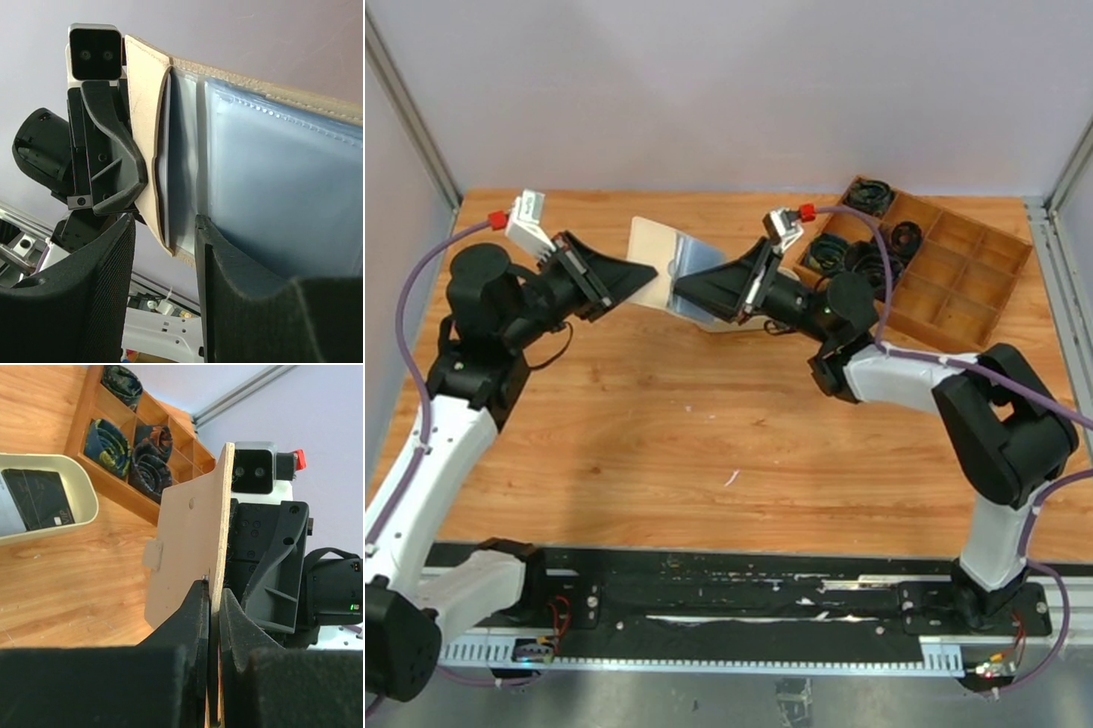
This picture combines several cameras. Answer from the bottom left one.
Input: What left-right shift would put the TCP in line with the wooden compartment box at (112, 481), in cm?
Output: Compared with the fingertips, the wooden compartment box at (112, 481) sits off to the side by 17.4 centimetres left.
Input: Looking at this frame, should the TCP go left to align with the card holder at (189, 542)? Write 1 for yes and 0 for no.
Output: 1
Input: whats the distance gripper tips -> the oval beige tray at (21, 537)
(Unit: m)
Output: Straight-line range from the fingertips to the oval beige tray at (21, 537): 0.326 metres.
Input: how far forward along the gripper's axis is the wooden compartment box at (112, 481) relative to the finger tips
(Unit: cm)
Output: Along the tool axis, the wooden compartment box at (112, 481) sits beyond the tool tip by 33.0 centimetres.
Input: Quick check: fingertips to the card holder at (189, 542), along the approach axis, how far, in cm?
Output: Projected onto the approach axis, the distance from the fingertips to the card holder at (189, 542) comes to 3.3 centimetres.
